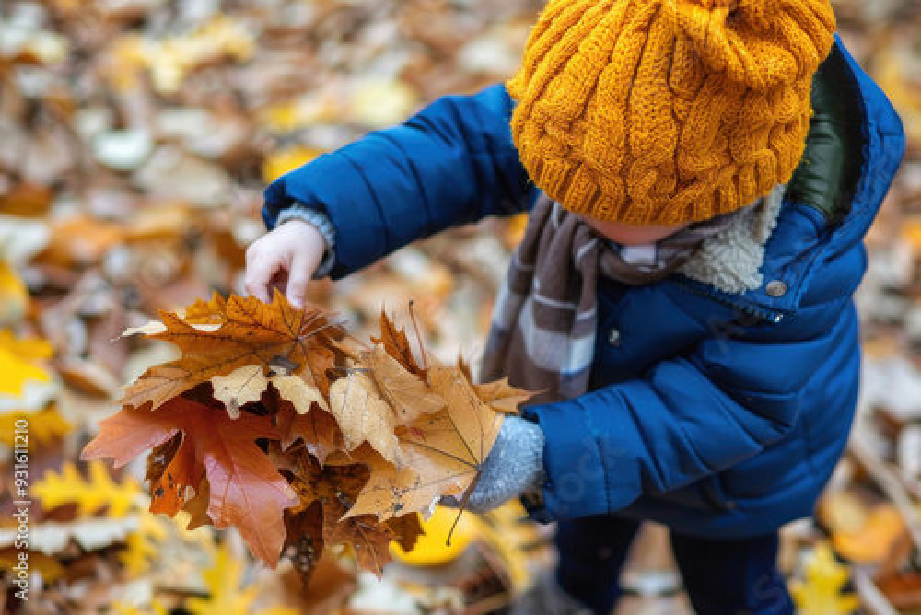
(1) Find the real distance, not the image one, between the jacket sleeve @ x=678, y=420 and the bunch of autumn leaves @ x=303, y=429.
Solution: 259 mm
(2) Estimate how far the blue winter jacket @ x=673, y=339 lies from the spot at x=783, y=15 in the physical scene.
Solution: 245 mm
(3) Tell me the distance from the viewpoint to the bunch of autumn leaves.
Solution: 767 mm
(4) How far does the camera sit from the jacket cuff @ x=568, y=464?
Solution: 836 mm
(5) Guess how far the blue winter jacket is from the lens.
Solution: 885 mm
